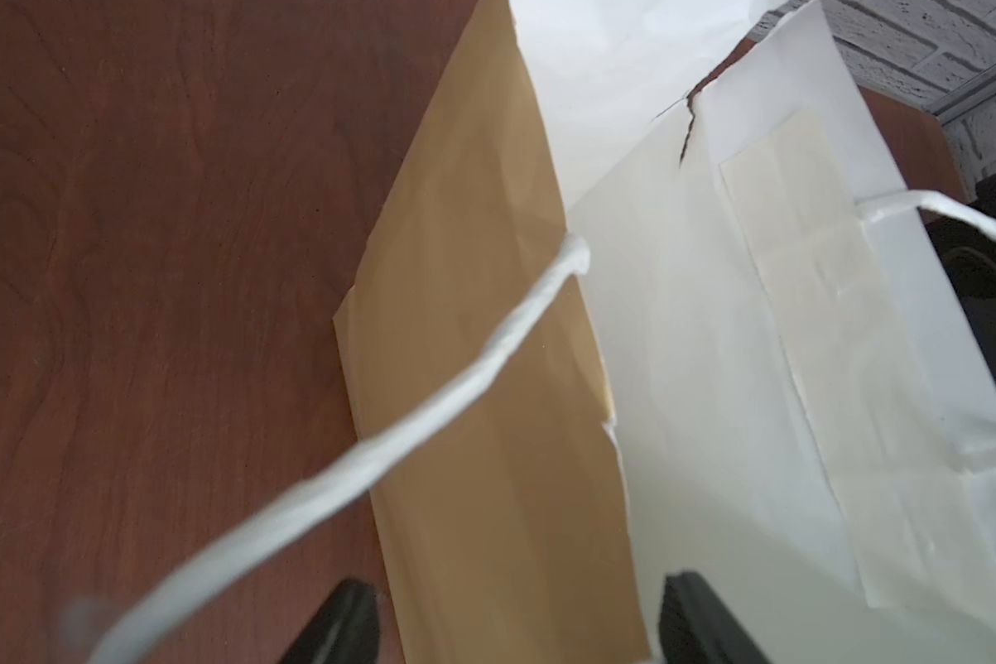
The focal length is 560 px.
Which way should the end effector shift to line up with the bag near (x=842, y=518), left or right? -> right
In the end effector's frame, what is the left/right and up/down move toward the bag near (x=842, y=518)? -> right: 0.110 meters / down: 0.071 meters
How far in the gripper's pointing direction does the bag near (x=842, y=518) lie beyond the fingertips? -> 0.074 meters
